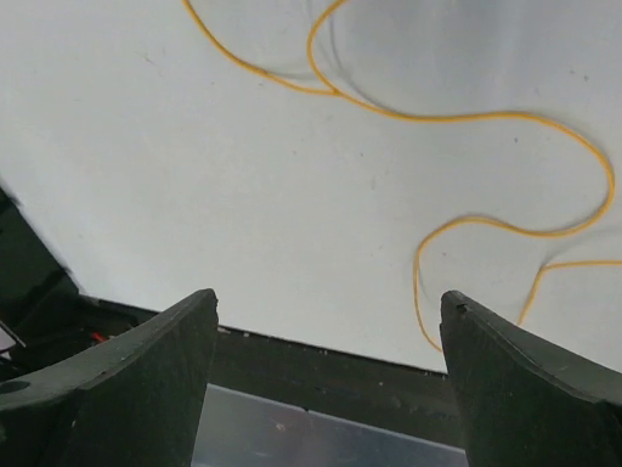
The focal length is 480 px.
(1) Please tell me the depth of the point at (471, 339) as seen from the camera.
A. 4.3 cm
B. 7.0 cm
C. 19.2 cm
D. 11.6 cm
Solution: D
(2) So how far away from us is the point at (109, 206) in this picture?
A. 37.2 cm
B. 19.9 cm
Solution: A
(3) So which is further, the point at (126, 375) or the point at (215, 238)?
A. the point at (126, 375)
B. the point at (215, 238)
Solution: B
(4) The point at (400, 444) from the point at (126, 375), distance?
A. 185.8 cm
B. 22.8 cm
C. 45.9 cm
D. 92.4 cm
Solution: C
(5) distance the point at (215, 238) and the point at (109, 206)
A. 9.0 cm
B. 4.2 cm
Solution: A
(6) From the camera, how far is the point at (400, 444)?
A. 48.5 cm
B. 28.0 cm
Solution: A
(7) Work out how far the point at (457, 208) is from the camera's viewpoint.
A. 25.8 cm
B. 15.9 cm
Solution: A
